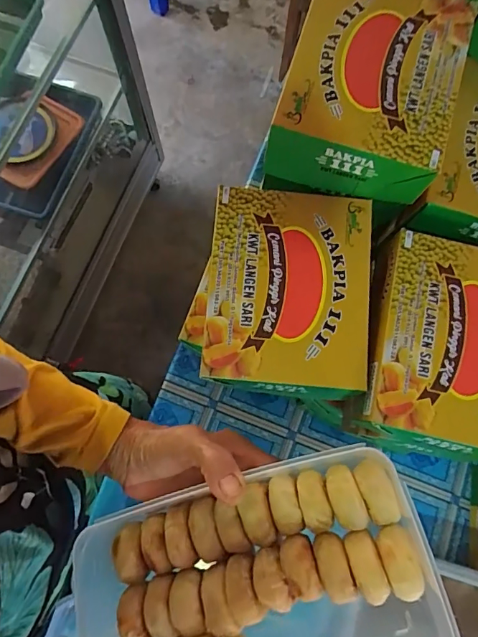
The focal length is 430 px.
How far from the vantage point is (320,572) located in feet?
0.926

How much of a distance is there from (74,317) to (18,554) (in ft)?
2.845

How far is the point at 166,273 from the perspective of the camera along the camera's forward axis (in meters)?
1.353

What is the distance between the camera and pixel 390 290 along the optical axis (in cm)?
33.2

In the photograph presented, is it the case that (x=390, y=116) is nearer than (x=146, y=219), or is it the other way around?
(x=390, y=116)

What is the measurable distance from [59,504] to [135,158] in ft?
3.177

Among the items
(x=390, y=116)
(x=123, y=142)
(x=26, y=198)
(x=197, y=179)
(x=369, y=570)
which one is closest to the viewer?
(x=369, y=570)

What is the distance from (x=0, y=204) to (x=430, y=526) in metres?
0.928

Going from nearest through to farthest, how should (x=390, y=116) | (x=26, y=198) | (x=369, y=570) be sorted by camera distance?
(x=369, y=570), (x=390, y=116), (x=26, y=198)

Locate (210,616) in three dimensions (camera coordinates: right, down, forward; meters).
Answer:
(-0.019, 0.199, 0.295)

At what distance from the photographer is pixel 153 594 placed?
31.1 centimetres

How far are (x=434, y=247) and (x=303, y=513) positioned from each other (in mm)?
222

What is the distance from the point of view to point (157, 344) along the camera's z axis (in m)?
1.295

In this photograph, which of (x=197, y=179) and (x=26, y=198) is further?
(x=197, y=179)

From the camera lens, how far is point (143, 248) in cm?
136.1

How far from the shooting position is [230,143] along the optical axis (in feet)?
4.390

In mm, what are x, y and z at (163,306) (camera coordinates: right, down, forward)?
(-233, -38, 1335)

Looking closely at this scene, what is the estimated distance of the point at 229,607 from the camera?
29.0cm

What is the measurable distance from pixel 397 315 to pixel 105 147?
3.187ft

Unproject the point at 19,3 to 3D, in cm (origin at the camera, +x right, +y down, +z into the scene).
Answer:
(-38.8, -55.6, 75.2)

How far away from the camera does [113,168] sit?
3.686 feet

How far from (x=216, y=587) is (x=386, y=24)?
42.7cm

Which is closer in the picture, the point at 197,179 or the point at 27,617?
the point at 27,617
